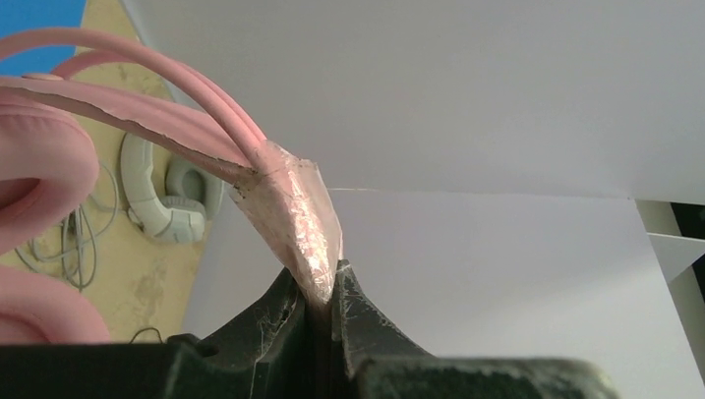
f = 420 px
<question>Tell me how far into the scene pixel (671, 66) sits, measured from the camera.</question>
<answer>0.626m</answer>
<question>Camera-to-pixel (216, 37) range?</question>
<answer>0.637m</answer>
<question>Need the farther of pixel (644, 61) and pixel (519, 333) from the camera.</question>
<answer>pixel (519, 333)</answer>
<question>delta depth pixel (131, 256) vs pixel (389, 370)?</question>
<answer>0.590m</answer>
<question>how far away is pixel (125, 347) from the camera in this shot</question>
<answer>0.033m</answer>
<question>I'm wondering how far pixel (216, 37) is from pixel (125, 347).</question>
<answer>0.683m</answer>
